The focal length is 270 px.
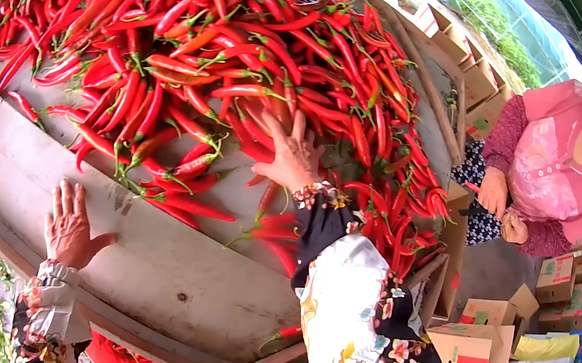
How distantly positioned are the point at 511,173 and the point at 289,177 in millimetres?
653

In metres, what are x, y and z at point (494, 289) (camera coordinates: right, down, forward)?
(1.638, 0.830, 1.554)

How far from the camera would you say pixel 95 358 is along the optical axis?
1.731 feet

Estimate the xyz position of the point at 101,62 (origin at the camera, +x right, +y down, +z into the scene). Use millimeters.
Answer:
(-337, -221, 366)

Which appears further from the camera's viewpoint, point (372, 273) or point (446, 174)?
point (446, 174)

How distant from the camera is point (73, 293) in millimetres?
222

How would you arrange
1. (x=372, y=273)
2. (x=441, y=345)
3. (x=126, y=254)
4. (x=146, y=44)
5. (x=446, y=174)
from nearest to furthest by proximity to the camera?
(x=372, y=273) < (x=126, y=254) < (x=146, y=44) < (x=446, y=174) < (x=441, y=345)

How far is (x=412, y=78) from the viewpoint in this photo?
764mm

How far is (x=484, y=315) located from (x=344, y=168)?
162.7 centimetres

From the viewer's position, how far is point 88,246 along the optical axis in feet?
0.952

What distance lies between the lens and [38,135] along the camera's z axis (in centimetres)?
32.6

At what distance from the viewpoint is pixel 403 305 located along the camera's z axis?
10.21 inches

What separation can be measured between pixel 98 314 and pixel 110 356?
500 millimetres

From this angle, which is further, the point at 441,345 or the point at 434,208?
the point at 441,345

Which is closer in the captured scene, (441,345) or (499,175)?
(499,175)

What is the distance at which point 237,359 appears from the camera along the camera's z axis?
0.393m

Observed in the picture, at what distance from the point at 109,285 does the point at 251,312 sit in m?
0.246

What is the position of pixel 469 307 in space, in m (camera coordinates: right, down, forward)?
(1.246, 0.837, 1.391)

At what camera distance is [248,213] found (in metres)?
0.466

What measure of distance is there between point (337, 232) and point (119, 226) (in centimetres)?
33.2

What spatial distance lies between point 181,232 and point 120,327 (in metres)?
0.195

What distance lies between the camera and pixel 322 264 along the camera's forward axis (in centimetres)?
33.5

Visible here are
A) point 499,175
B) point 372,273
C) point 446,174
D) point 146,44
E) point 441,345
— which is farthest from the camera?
point 441,345
